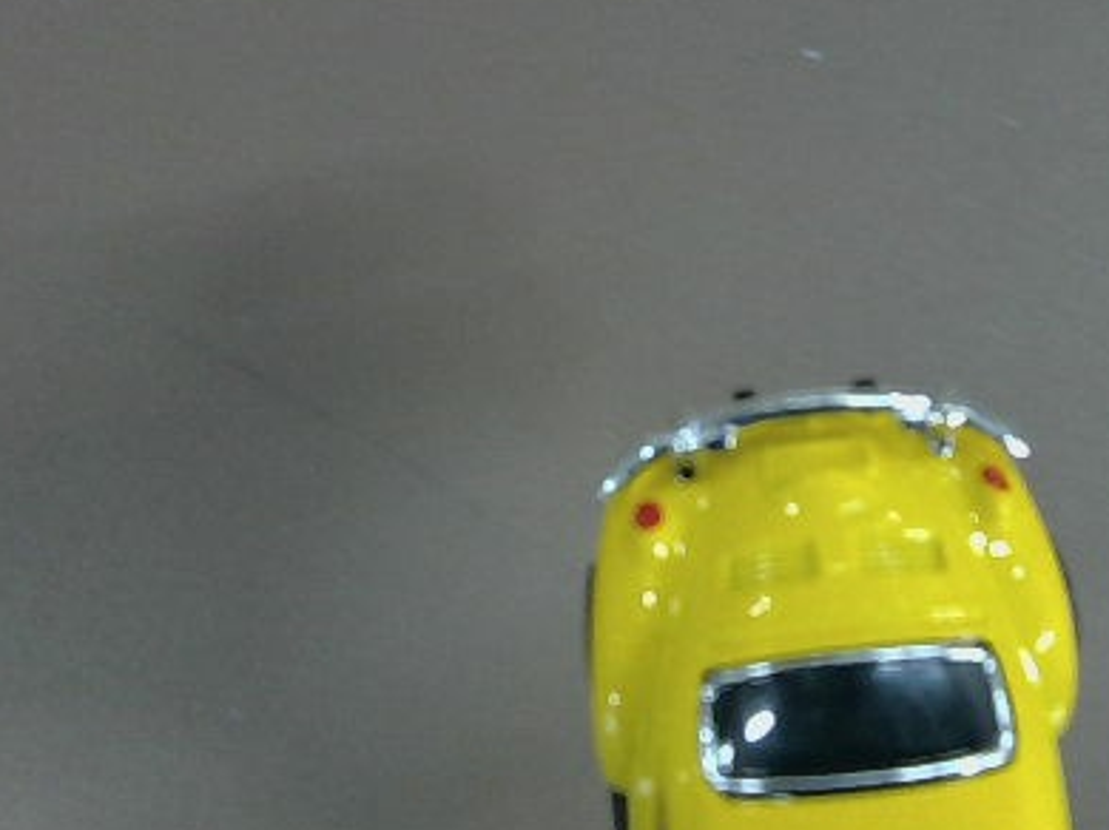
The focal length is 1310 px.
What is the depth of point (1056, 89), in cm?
24.4
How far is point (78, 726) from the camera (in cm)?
24.2
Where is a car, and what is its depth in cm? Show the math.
Pixel: (834, 621)
Endpoints: (594, 721), (1071, 714)
Size in pixels = sqrt((1071 - 594)^2 + (721 - 714)^2) = 477 px
Real size: about 4.1 cm
Depth = focal length * real size / size in pixels = 1310 * 4.1 / 477 = 11.3 cm
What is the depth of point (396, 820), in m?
0.251
